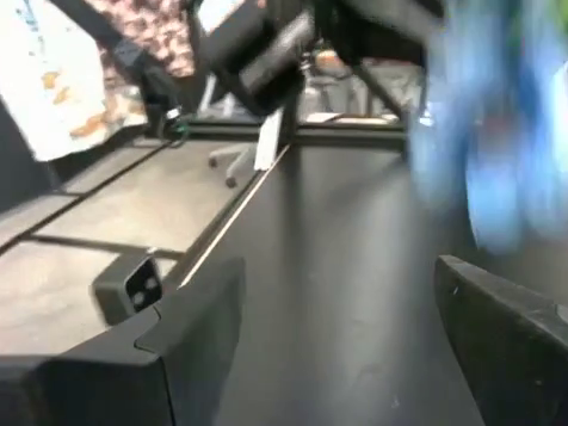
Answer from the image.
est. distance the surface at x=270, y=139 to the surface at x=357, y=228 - 0.24 m.
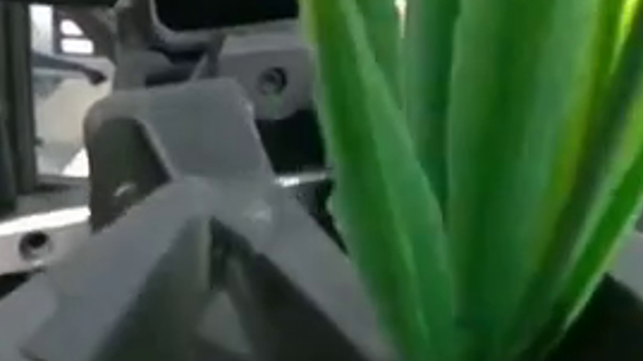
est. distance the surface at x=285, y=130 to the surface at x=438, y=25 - 0.10 m.
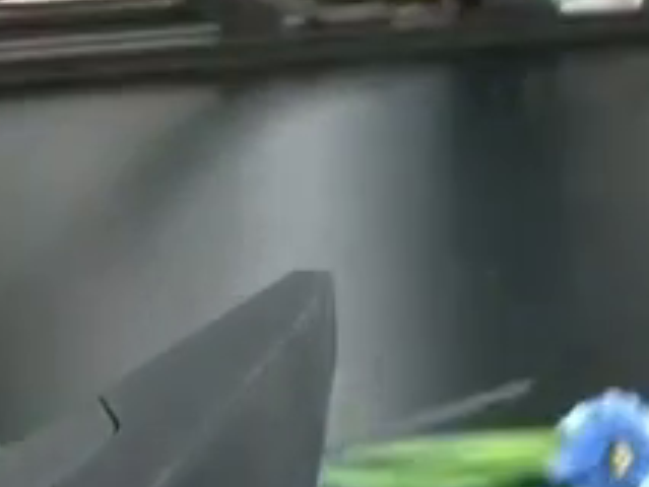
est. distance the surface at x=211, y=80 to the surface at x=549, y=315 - 0.26 m.
